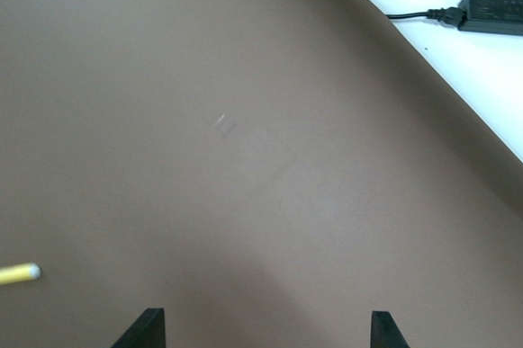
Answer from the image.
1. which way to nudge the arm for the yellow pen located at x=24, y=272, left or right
Left, no doubt.
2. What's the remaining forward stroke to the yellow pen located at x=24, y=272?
Approx. 26.1 cm.
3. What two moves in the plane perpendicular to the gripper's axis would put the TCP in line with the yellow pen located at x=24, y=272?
It's 32.2 cm left and 6.9 cm down in the gripper's frame.
